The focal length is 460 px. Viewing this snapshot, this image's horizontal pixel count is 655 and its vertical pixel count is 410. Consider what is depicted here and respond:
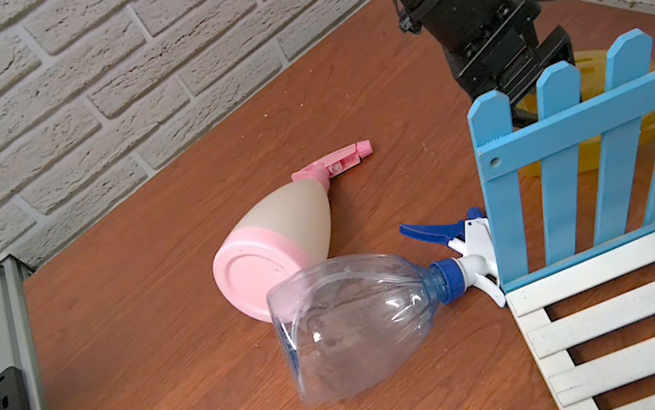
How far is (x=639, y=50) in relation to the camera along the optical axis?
0.743 ft

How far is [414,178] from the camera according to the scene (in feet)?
1.535

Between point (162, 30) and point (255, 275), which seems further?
point (162, 30)

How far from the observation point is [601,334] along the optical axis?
28.1cm

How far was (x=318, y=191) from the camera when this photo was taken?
461 mm

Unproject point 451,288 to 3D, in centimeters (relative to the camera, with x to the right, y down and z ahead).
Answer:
(9.7, 6.1, 34.1)

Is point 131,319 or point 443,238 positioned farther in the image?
point 131,319

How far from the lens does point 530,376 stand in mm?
294

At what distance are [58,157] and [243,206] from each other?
11.73 inches

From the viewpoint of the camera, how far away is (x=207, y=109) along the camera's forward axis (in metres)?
0.762

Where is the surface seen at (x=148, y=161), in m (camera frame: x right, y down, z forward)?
(-0.266, -0.055, 0.746)

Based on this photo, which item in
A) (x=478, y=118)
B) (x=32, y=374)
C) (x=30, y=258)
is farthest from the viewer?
(x=30, y=258)

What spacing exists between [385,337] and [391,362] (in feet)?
0.060

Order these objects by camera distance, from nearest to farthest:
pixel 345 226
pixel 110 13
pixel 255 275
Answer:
1. pixel 255 275
2. pixel 345 226
3. pixel 110 13

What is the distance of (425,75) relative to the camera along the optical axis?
1.888 feet

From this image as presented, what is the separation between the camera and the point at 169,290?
1.684 ft

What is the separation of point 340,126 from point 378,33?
18.7 centimetres

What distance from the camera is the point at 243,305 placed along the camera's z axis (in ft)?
1.305

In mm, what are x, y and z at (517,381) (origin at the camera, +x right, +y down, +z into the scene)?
(134, 116, 296)

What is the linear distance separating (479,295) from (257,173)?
32.7 centimetres

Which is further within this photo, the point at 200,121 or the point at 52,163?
the point at 200,121

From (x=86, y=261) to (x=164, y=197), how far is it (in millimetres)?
120

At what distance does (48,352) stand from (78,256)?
133 mm
